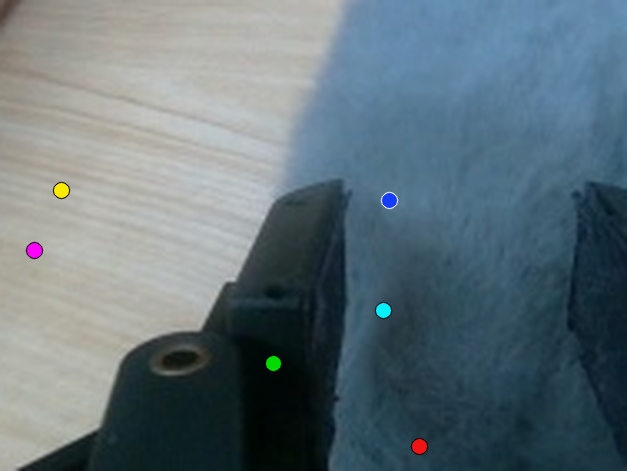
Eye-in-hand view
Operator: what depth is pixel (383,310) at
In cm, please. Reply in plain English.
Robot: Looking through the camera, pixel (383,310) is about 11.0 cm away.
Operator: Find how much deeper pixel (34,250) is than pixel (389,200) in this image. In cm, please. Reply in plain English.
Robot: Compared with pixel (389,200), pixel (34,250) is farther from the lens by 6.8 cm.
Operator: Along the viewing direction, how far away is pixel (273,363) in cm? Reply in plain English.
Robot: The camera depth at pixel (273,363) is 7.2 cm.
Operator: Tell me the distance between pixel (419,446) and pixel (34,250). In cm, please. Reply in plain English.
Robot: The Euclidean distance from pixel (419,446) to pixel (34,250) measures 12.9 cm.
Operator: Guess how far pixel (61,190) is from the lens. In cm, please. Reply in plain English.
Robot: The distance between the lens and pixel (61,190) is 19.8 cm.
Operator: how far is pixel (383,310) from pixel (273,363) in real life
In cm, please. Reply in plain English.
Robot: The straight-line distance between pixel (273,363) and pixel (383,310) is 4.1 cm.
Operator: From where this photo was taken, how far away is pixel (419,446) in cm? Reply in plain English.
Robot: From the lens, pixel (419,446) is about 9.6 cm away.
